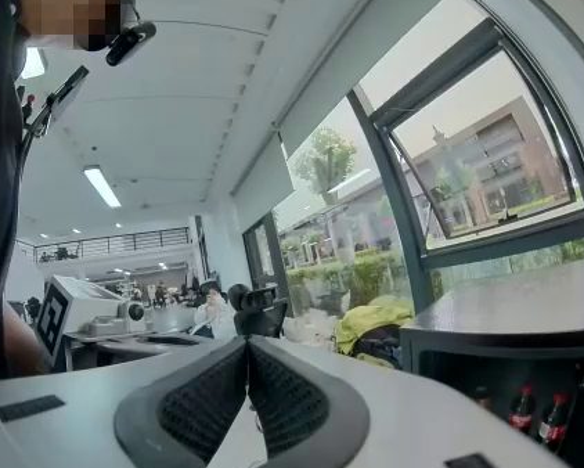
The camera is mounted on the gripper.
Prompt: How far back from the lens is point [240, 215]? Give it in m. Answer in JSON.
Response: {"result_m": 3.00}

Prompt: camera to point [287, 67] distance pls
Give it in m. Answer in JSON.
Response: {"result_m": 1.24}

Prompt: I'd like the distance from the camera to point [97, 166]. Give it in m. Answer in JSON.
Response: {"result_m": 1.38}

Prompt: how much further is point [211, 171] than point [345, 85] from the cam
Give it in m. Answer in JSON.
Response: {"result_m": 1.66}

Prompt: Need the closer of point [395, 107] and point [292, 53] to the camera. Answer in JSON.
Response: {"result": "point [395, 107]"}

